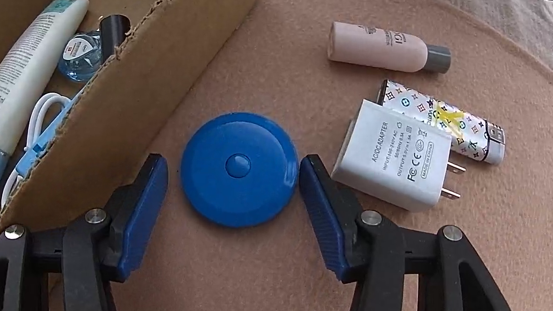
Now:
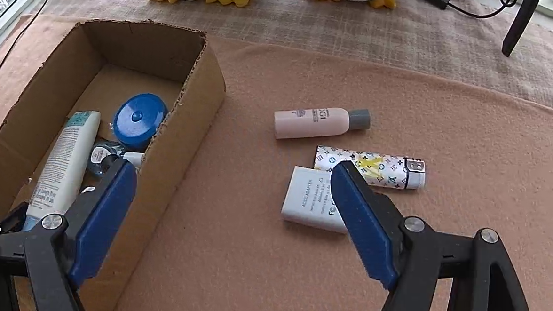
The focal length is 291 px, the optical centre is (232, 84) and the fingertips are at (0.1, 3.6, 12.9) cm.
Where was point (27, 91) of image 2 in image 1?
out of view
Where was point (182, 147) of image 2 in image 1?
[196, 42]
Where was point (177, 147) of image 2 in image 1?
[189, 38]
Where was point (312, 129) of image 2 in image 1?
[381, 56]
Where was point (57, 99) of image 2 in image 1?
out of view
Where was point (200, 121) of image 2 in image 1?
[227, 13]
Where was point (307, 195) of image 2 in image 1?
[380, 144]
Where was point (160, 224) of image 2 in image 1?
[142, 160]
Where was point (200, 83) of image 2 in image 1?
out of view
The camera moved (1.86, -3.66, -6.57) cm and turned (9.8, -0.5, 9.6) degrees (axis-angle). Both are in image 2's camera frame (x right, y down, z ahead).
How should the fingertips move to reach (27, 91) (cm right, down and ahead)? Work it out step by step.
In image 1: out of view, so can't triangulate
Depth ≈ 22.7 cm
Right of the camera ≈ -19.6 cm
Down from the camera ≈ 0.7 cm
From the fingertips = (right, down, depth) - fingertips = (-19.6, 0.7, 22.7) - (0.1, 3.6, 12.9) = (-19.7, -2.9, 9.8) cm
Between the fingers? no
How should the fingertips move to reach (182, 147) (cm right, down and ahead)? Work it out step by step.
In image 1: (196, 42)
Lens distortion: small
Without the rotation = (196, 42) rotated by (-9.8, 0.5, -9.6) degrees = (197, 98)
Shift in y = 98 - 147 = -49 px
Pixels from centre = 98 - 84 = 14 px
Depth = (focal length · move down - pixels from centre · move ahead) / shift = (291 · (-3.66) - 14 · (-6.57)) / (-49) = (-1065.06 - (-91.98)) / (-49) = -973.08 / (-49) = 19.9 cm
Right of the camera ≈ -3.6 cm
Down from the camera ≈ 4.4 cm
From the fingertips = (right, down, depth) - fingertips = (-3.6, 4.4, 19.9) - (0.1, 3.6, 12.9) = (-3.7, 0.8, 7.0) cm
Between the fingers? no
